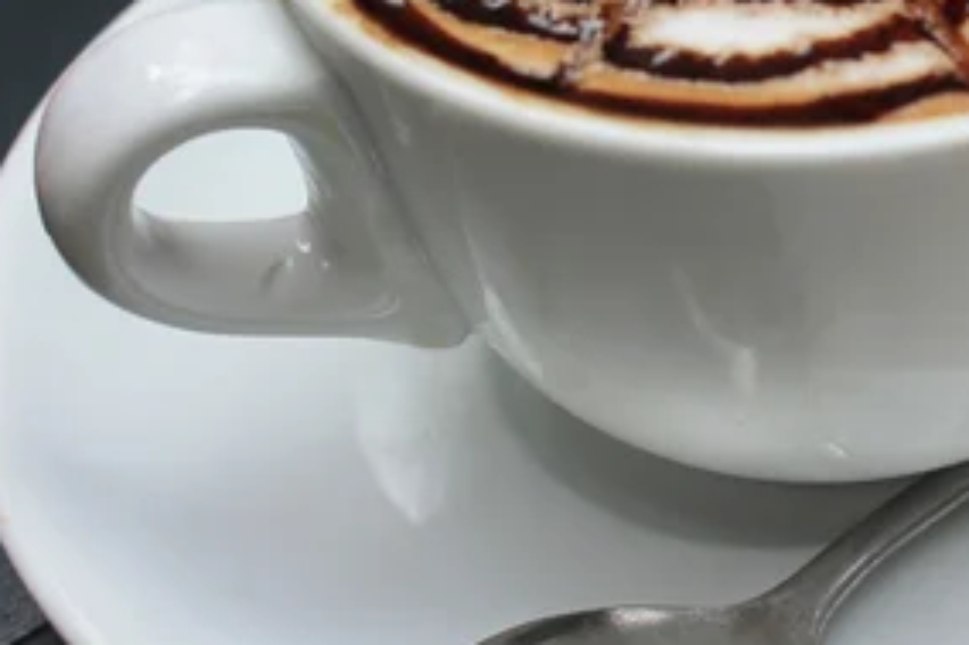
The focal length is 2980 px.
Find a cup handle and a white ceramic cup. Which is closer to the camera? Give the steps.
Cup handle: at (230, 257), depth ~ 27.5 cm
White ceramic cup: at (704, 223), depth ~ 24.5 cm
Depths: 24.5 < 27.5
Closer: white ceramic cup
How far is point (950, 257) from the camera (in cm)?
25.0
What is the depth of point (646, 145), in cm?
23.9
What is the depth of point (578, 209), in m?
0.249
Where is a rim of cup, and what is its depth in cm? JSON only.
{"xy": [878, 138], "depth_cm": 23.8}
